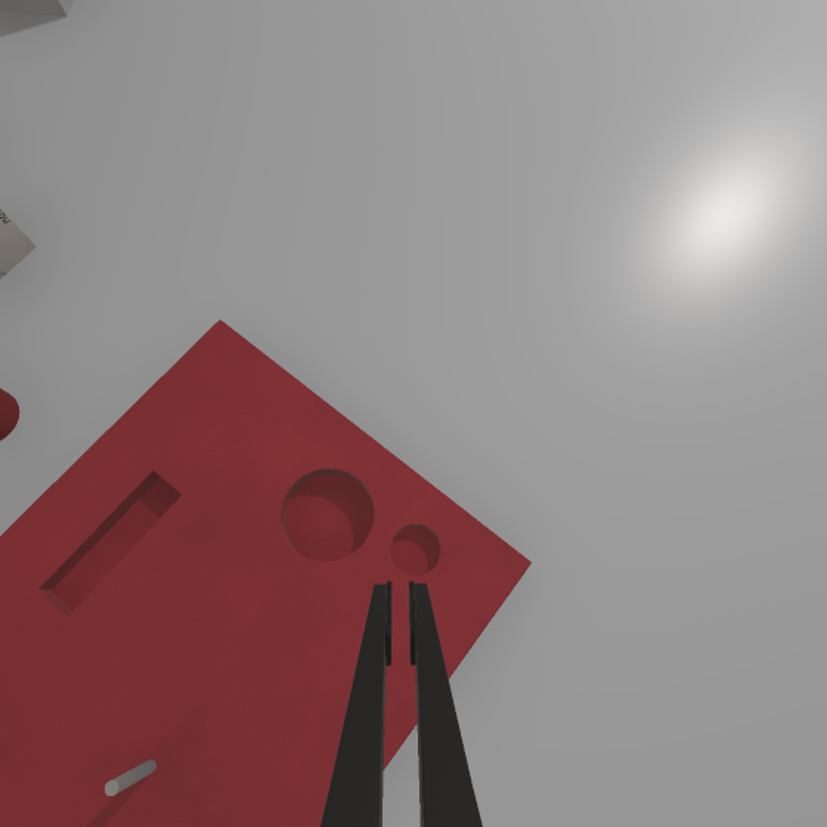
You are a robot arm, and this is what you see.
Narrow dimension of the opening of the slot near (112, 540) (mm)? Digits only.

16

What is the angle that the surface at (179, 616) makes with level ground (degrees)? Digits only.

0

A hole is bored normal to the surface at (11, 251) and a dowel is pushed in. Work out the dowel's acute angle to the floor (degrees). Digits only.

0

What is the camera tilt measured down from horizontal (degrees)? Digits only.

71

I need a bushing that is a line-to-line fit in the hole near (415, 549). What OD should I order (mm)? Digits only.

20

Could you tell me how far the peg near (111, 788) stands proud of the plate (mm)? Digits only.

31

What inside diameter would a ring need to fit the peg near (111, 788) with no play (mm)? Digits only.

4

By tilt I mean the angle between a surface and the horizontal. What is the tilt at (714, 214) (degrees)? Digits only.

0

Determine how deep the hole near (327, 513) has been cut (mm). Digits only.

10

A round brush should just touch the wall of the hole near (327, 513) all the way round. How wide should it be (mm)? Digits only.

37

